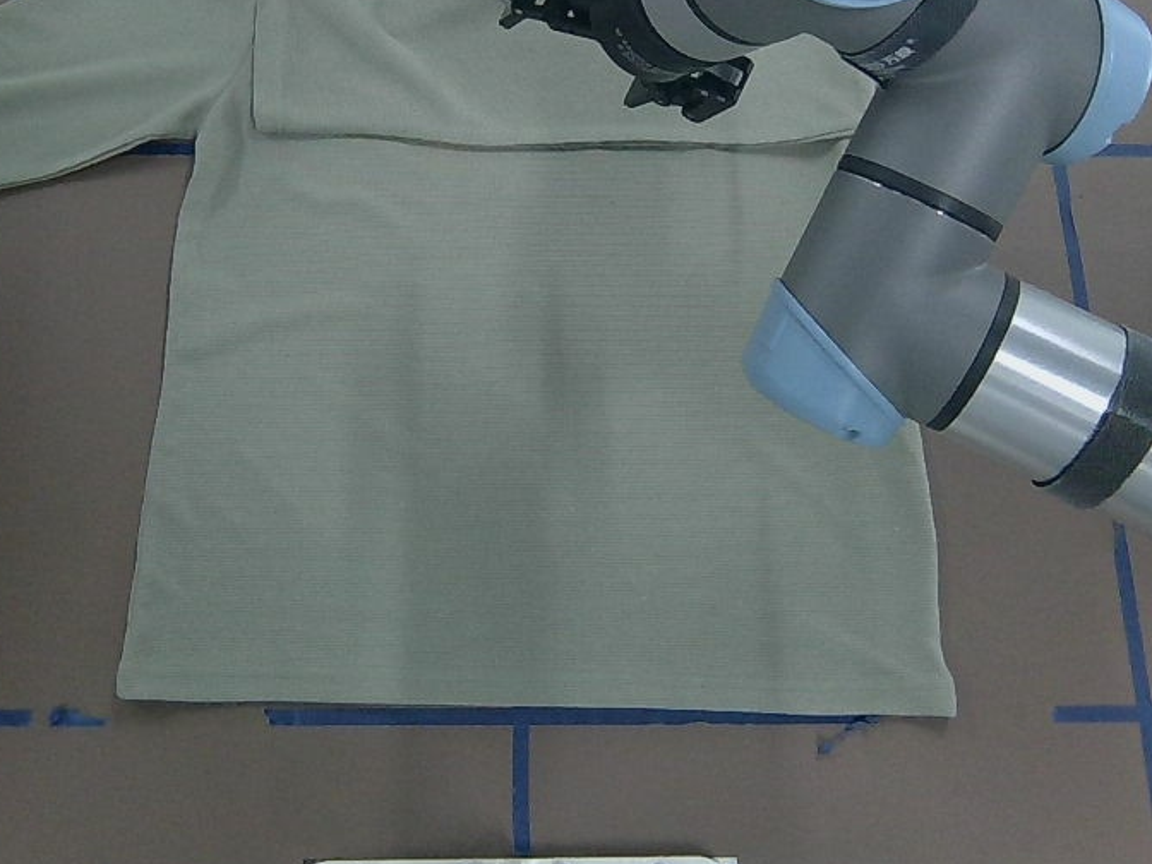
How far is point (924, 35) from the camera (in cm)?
47.7
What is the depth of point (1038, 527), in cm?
79.8
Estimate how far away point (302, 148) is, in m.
0.893
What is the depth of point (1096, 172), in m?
0.895
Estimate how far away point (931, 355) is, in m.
0.495
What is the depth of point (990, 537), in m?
0.798
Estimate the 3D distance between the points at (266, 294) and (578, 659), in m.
0.332
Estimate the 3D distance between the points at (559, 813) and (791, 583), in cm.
20.6
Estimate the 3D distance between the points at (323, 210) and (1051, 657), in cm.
58.1
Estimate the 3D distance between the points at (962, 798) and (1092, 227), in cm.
41.4
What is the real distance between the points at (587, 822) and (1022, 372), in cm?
42.0
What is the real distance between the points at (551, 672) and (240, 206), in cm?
39.8
